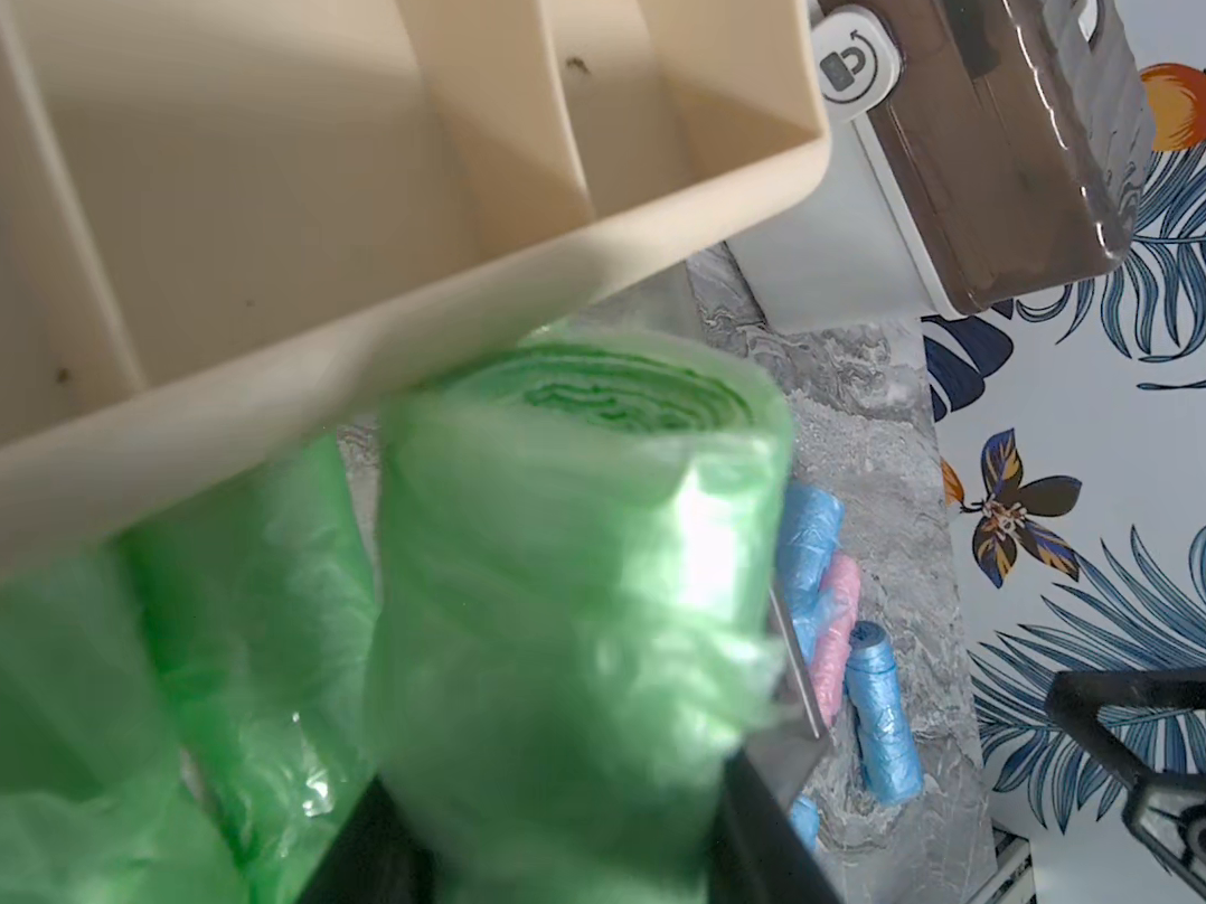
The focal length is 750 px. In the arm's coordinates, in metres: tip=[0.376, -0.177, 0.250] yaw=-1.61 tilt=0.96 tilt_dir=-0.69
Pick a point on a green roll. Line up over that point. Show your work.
Green roll: at (270, 684)
Where the gripper would land: (541, 757)
Offset right in the image ~ -0.022 m
Offset up in the image ~ 0.006 m
Image right, in the arm's axes = (cos(yaw), sin(yaw)) = (cos(-1.61), sin(-1.61)) = (-0.039, -0.999)
Image up, in the arm's axes = (-sin(yaw), cos(yaw)) = (0.999, -0.039)
Move = offset right * image right + offset up * image up = -0.022 * (-0.039, -0.999) + 0.006 * (0.999, -0.039) = (0.007, 0.022) m
Goal = tip + move = (0.376, -0.177) + (0.007, 0.022) = (0.383, -0.155) m
Distance to move = sqrt(0.007**2 + 0.022**2) = 0.023 m
Already lined up (within 0.02 m)? 0.023 >= 0.02, so no
